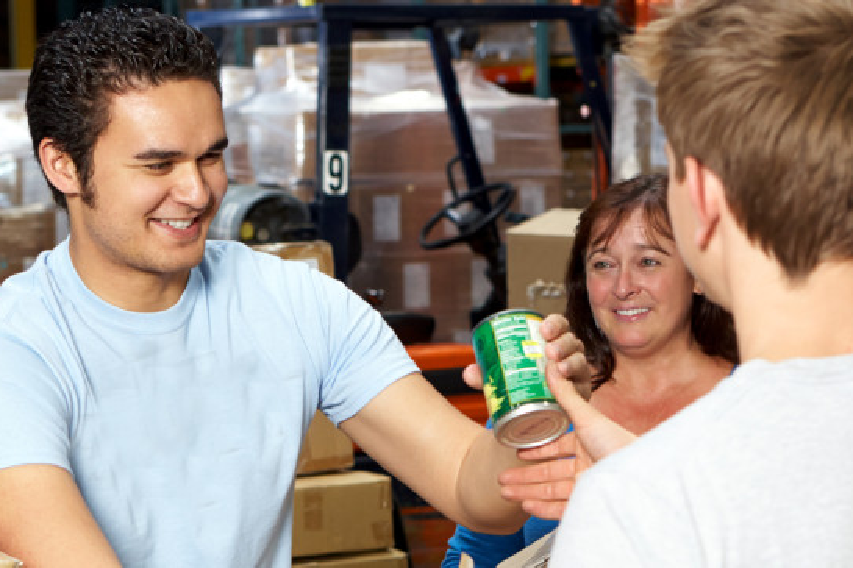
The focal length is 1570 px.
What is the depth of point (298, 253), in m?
3.94
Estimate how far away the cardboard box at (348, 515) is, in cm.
396.9
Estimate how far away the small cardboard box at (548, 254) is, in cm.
416.8
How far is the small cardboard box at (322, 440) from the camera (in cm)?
395.5
